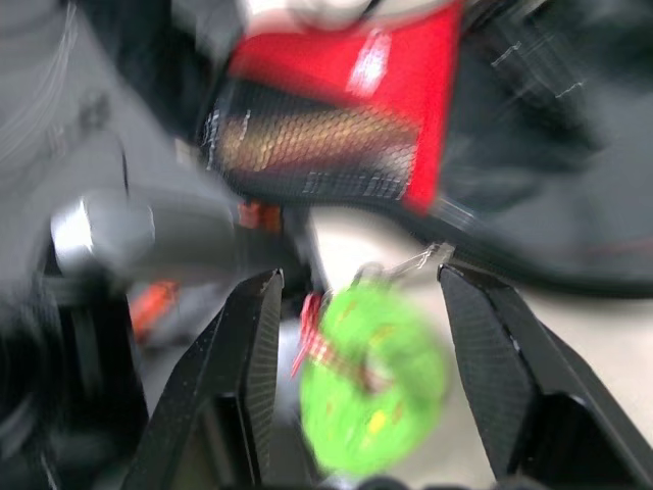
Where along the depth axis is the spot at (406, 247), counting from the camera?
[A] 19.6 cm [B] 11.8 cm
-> [A] 19.6 cm
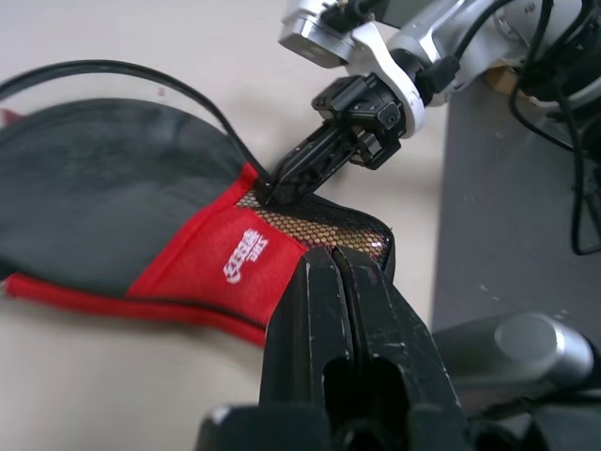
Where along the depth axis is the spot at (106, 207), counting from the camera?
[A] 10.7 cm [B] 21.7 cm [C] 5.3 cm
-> [B] 21.7 cm
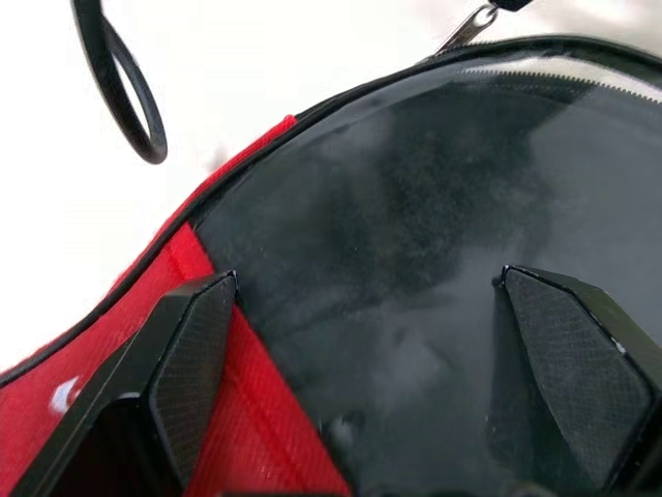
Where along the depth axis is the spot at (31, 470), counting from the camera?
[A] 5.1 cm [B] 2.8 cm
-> [A] 5.1 cm
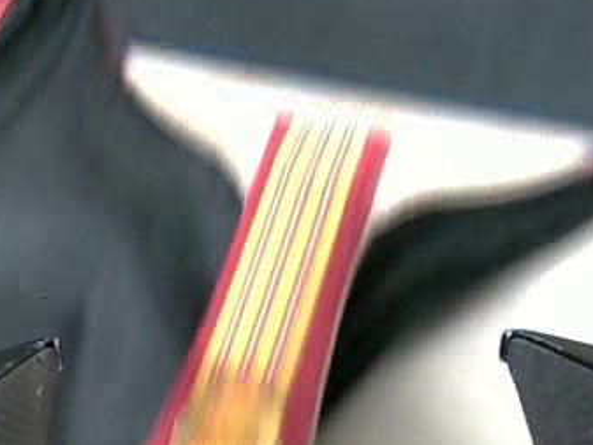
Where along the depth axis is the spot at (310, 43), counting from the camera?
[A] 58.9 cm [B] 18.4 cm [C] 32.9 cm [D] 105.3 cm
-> [B] 18.4 cm
